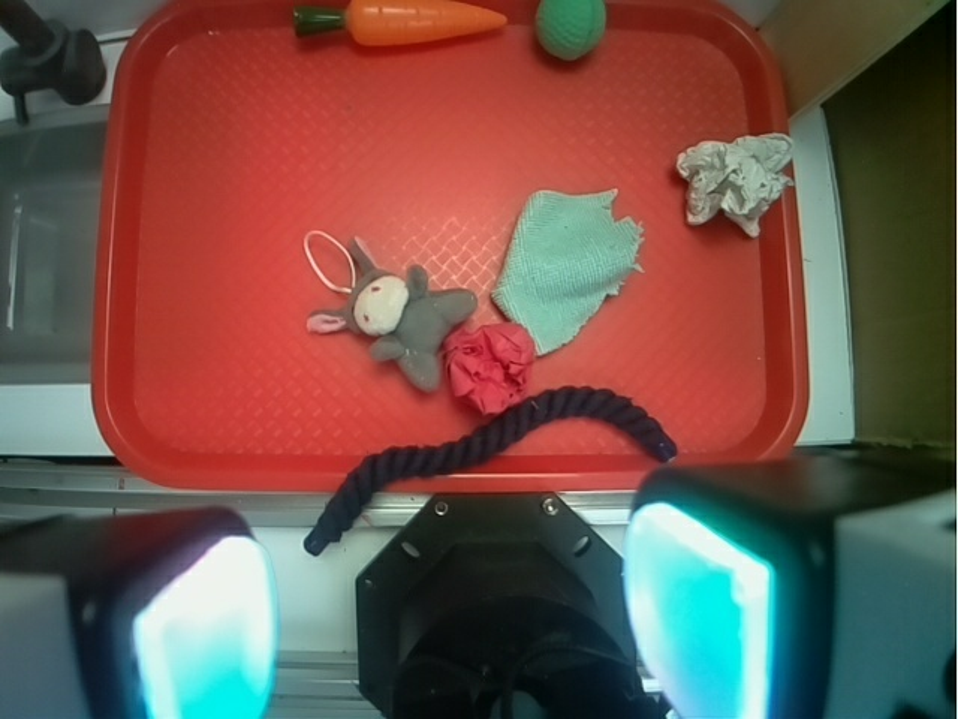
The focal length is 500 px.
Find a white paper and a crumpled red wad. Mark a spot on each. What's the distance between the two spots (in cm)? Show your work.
White paper: at (735, 176), depth: about 25.9 cm
Crumpled red wad: at (488, 364), depth: about 25.3 cm
Offset across the image: about 17.0 cm
Depth offset = 25.9 - 25.3 = 0.6 cm
Total distance = sqrt(offset across the image^2 + depth offset^2) = sqrt(17.0^2 + 0.6^2) = 17.0 cm
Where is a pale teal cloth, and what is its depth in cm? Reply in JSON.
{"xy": [566, 267], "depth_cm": 27.1}
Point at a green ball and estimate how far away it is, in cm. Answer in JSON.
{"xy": [569, 26], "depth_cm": 28.0}
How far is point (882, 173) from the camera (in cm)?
27.0
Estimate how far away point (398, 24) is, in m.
0.289
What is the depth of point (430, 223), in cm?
29.3
